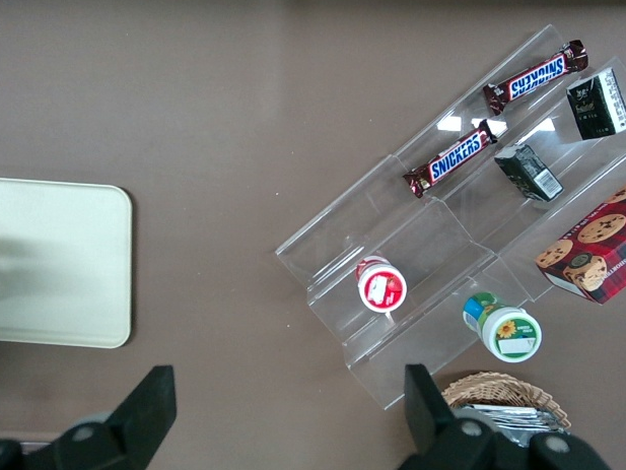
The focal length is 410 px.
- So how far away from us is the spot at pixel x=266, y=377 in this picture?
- Approximately 0.646m.
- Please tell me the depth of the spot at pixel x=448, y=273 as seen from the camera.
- It's 0.598m away.
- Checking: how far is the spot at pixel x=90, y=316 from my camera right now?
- I'd estimate 0.645m.
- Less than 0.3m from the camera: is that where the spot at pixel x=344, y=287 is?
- No.
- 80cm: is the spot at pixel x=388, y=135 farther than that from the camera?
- No.
